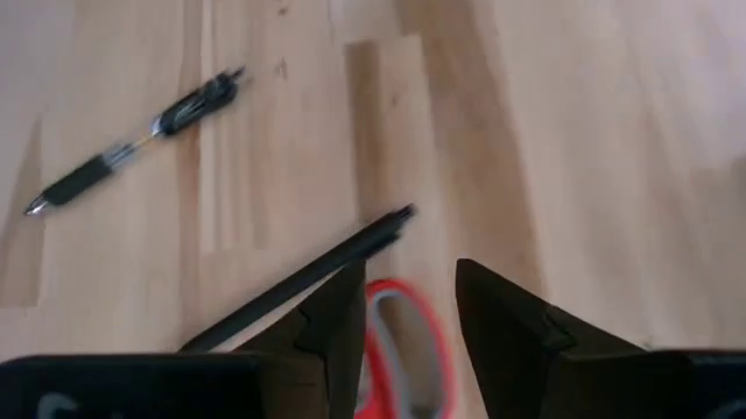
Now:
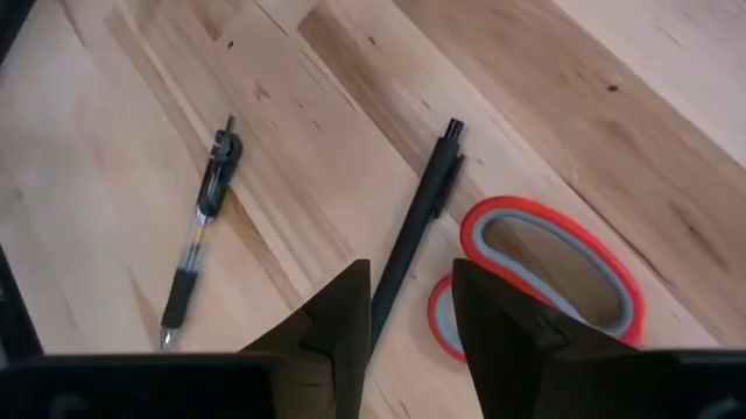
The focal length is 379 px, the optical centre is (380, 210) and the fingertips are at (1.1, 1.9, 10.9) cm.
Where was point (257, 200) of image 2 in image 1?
[216, 149]
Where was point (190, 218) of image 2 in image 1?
[142, 119]
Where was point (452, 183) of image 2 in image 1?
[380, 248]
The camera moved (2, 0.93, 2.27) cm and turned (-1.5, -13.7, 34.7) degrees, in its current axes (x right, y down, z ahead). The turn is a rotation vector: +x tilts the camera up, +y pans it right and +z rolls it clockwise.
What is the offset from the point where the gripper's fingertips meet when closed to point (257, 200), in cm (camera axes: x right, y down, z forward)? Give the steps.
In image 1: (216, 149)
Lens distortion: small
Corrected for the turn = (216, 149) rotated by (1.5, 13.7, -34.7) degrees = (303, 216)
Shift in x = 303 − 257 = 46 px
Pixels from centre = 303 − 380 = -77 px
Depth = (focal length × move right − pixels from centre × move ahead) ÷ shift = (379 × 2 − (-77) × 2.27) ÷ 46 = (758 − (-174.79)) ÷ 46 = 932.79 ÷ 46 = 20.3 cm
Right of the camera = (x − centre x) × depth ÷ focal length = (257 − 380) × 20.3 ÷ 379 = -6.6 cm
Down from the camera = (y − centre y) × depth ÷ focal length = (200 − 210) × 20.3 ÷ 379 = -0.5 cm
Offset = (right, down, depth) − fingertips = (-6.6, -0.5, 20.3) − (1.1, 1.9, 10.9) = (-7.7, -2.4, 9.4) cm
Between the fingers? no
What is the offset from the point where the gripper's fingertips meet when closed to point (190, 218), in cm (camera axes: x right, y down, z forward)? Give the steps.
In image 1: (142, 119)
Lens distortion: small
Corrected for the turn = (142, 119) rotated by (1.5, 13.7, -34.7) degrees = (239, 230)
Shift in x = 239 − 190 = 49 px
Pixels from centre = 239 − 380 = -141 px
Depth = (focal length × move right − pixels from centre × move ahead) ÷ shift = (379 × 2 − (-141) × 2.27) ÷ 49 = (758 − (-320.07)) ÷ 49 = 1078.07 ÷ 49 = 22.0 cm
Right of the camera = (x − centre x) × depth ÷ focal length = (190 − 380) × 22.0 ÷ 379 = -11.0 cm
Down from the camera = (y − centre y) × depth ÷ focal length = (218 − 210) × 22.0 ÷ 379 = 0.5 cm
Offset = (right, down, depth) − fingertips = (-11.0, 0.5, 22.0) − (1.1, 1.9, 10.9) = (-12.1, -1.4, 11.1) cm
Between the fingers? no
